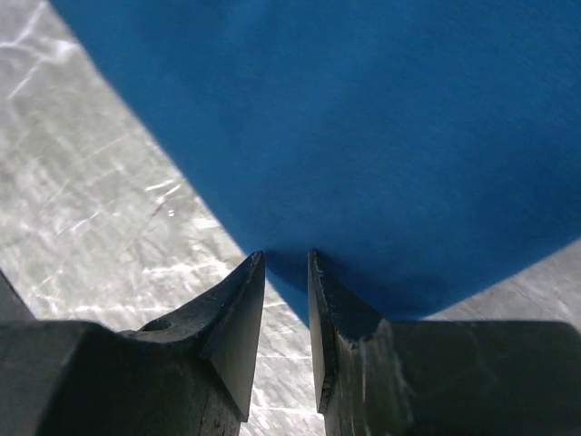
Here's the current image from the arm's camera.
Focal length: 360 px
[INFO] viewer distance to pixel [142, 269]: 25 cm
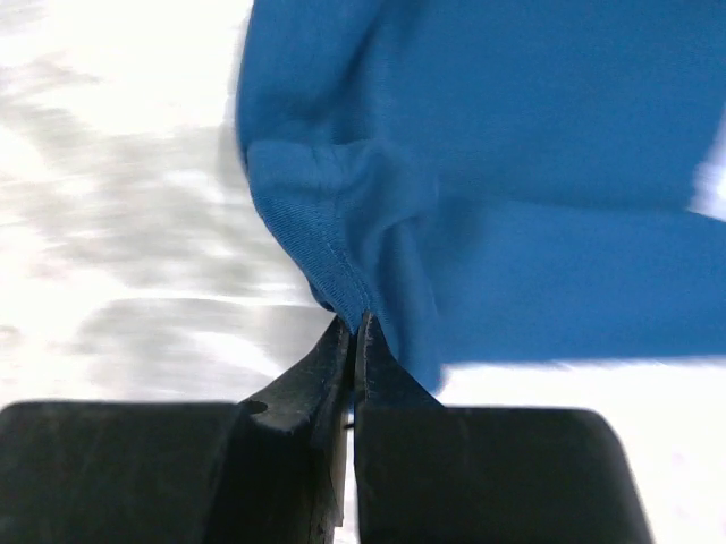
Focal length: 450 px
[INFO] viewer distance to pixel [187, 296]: 18 cm
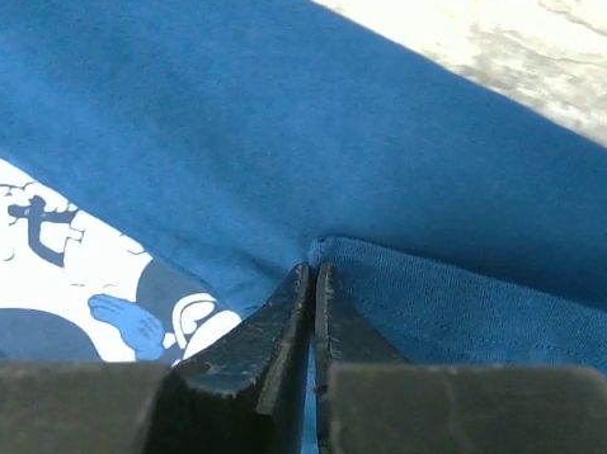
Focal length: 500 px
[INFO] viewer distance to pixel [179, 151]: 14 cm
